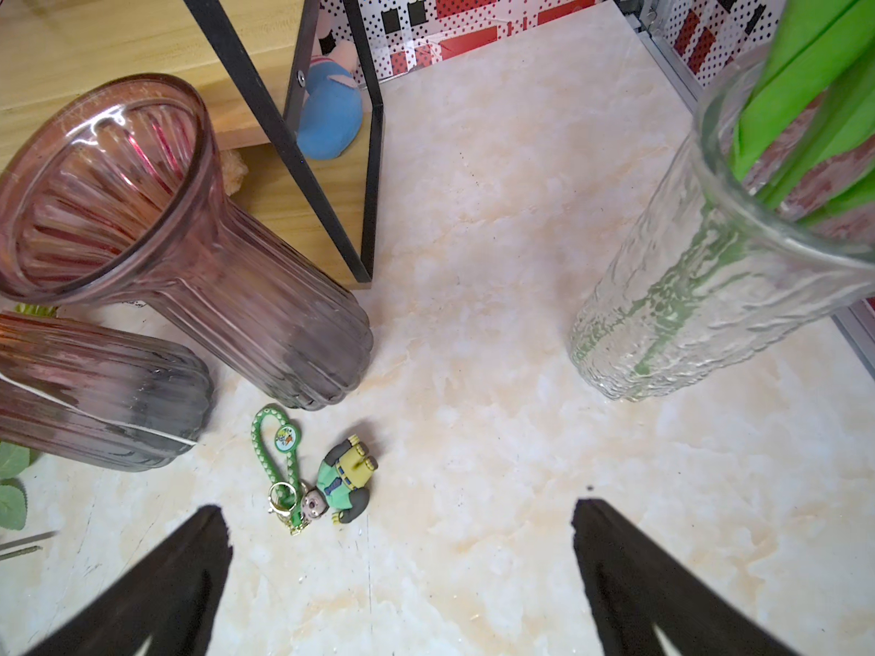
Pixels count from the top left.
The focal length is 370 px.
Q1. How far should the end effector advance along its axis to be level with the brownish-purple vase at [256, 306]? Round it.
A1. 4 in.

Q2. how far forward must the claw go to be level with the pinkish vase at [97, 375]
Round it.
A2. 5 in.

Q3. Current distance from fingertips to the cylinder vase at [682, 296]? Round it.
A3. 5 in.

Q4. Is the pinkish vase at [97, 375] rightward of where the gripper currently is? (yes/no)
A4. No.

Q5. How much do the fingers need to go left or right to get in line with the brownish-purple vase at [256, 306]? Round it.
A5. Left: 3 in.

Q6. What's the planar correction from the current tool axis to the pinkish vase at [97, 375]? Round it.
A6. Left: 8 in / down: 2 in.

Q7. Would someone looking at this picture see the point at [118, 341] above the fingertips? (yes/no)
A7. Yes.

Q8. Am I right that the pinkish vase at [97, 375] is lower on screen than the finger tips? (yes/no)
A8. No.

